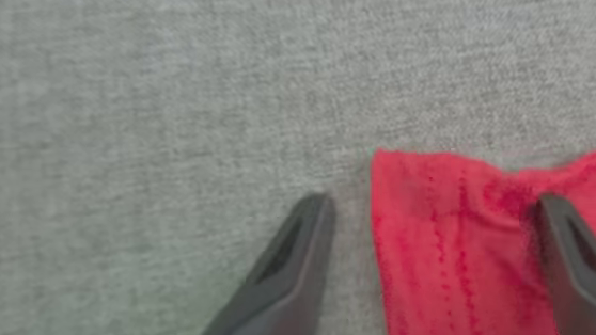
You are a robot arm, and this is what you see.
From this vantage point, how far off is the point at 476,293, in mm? 92 mm
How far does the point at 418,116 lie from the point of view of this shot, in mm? 101 mm
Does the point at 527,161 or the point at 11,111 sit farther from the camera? the point at 11,111
